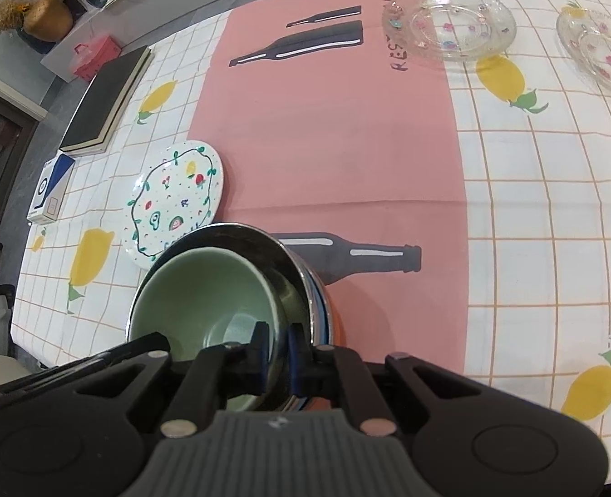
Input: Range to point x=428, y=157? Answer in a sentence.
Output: The distance from the camera to point x=428, y=157 is 25.8cm.
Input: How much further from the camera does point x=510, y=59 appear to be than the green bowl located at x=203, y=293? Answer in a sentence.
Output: The camera's distance to point x=510, y=59 is greater than its distance to the green bowl located at x=203, y=293 by 6.8cm.
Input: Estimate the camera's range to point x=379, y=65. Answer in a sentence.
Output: From where the picture was taken, point x=379, y=65 is about 30.3cm away.
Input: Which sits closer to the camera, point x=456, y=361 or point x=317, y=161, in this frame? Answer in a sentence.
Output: Of point x=456, y=361 and point x=317, y=161, nearest the camera position is point x=456, y=361.
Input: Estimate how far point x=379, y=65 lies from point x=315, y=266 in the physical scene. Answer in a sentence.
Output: Going straight from point x=315, y=266 to point x=379, y=65 covers 21.3cm.
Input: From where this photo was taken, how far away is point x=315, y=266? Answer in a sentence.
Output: Along the camera's viewing axis, point x=315, y=266 is 26.6cm out.
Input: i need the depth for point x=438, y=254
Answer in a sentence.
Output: In this image, the depth of point x=438, y=254 is roughly 23.3cm.
